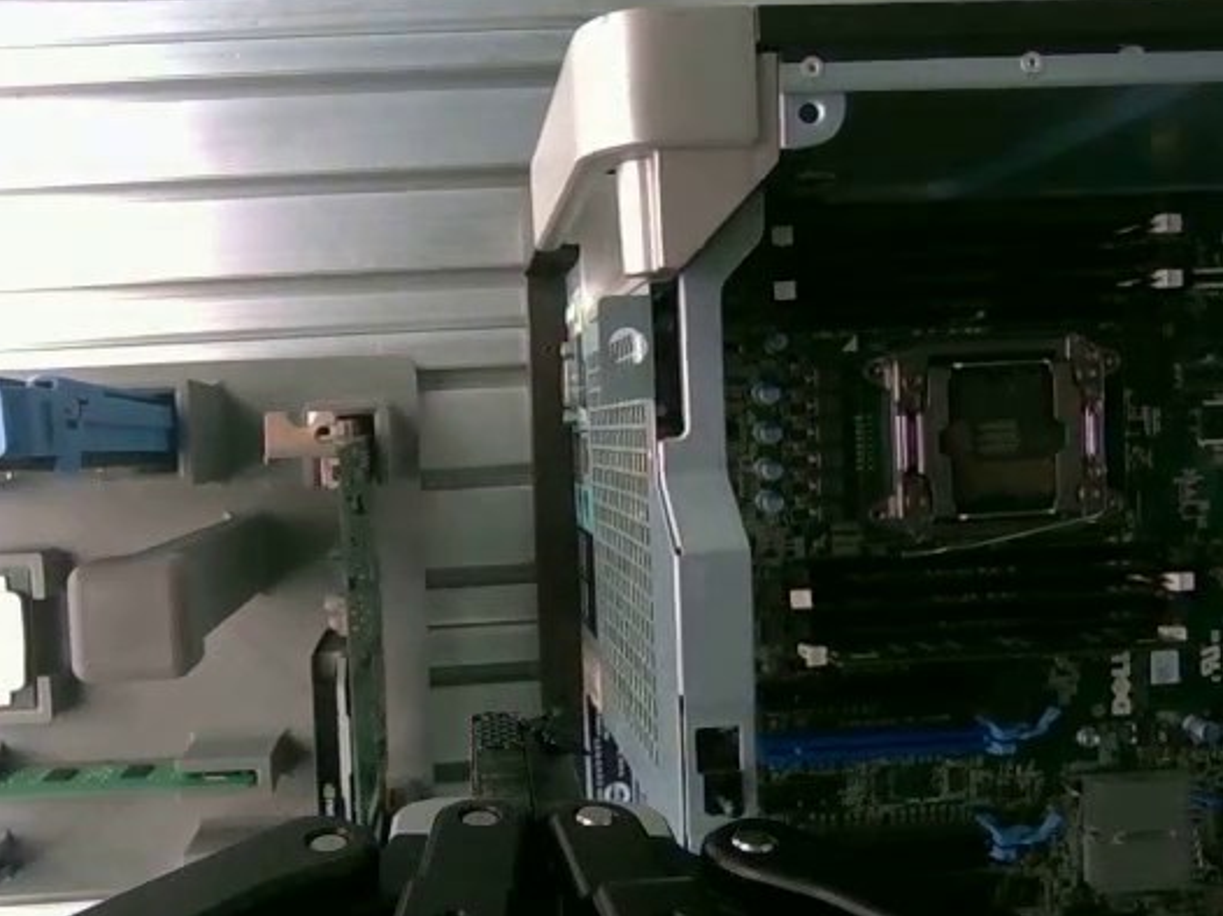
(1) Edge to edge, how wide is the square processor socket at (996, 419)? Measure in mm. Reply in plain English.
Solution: The real width of the square processor socket at (996, 419) is roughly 84 millimeters.
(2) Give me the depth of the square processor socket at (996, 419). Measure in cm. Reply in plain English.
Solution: The square processor socket at (996, 419) sits 35.2 centimeters from the camera.
